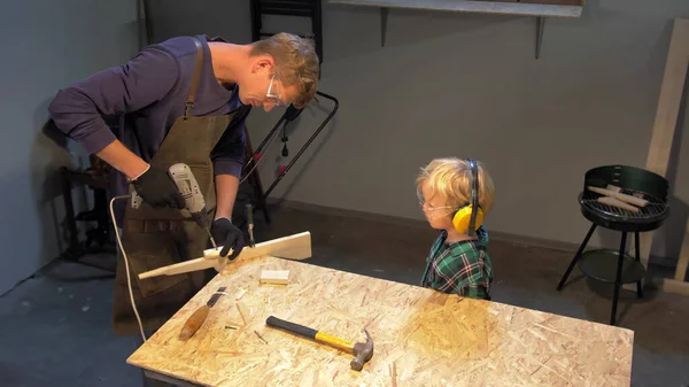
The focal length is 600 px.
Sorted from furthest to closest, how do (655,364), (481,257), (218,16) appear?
1. (218,16)
2. (655,364)
3. (481,257)

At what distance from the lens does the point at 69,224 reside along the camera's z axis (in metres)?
3.53

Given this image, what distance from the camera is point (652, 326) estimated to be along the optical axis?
120 inches

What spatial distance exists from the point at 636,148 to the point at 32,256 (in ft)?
11.4

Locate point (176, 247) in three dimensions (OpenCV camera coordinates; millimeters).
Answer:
(-620, 199, 2225)

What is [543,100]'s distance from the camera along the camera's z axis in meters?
3.50

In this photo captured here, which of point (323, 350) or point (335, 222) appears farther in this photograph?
point (335, 222)

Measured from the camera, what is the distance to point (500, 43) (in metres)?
3.46

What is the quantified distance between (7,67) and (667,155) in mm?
3426

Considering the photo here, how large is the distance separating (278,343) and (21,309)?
2154mm

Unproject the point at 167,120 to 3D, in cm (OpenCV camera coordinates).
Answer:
(-56, -23, 192)

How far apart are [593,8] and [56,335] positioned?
3.22 meters

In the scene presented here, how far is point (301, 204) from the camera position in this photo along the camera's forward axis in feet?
14.1

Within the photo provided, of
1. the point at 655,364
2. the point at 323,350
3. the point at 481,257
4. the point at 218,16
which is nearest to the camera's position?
the point at 323,350

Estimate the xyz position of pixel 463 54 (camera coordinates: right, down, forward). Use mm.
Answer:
(700, -818, 3553)

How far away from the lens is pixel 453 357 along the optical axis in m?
1.55

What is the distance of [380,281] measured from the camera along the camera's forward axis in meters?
1.90

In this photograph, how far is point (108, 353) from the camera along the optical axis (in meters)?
2.83

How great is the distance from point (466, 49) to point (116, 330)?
2435mm

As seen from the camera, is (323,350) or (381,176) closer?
(323,350)

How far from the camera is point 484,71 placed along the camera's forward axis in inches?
140

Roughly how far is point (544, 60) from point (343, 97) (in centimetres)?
124
